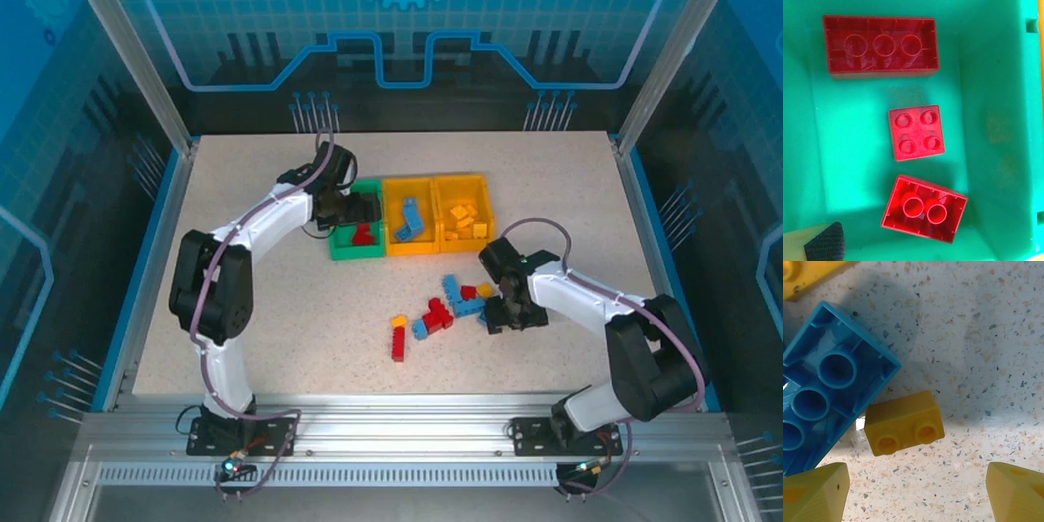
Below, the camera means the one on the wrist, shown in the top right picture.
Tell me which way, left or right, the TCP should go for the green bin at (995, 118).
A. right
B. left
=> A.
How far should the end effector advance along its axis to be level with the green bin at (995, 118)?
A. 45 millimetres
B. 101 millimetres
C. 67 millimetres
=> C.
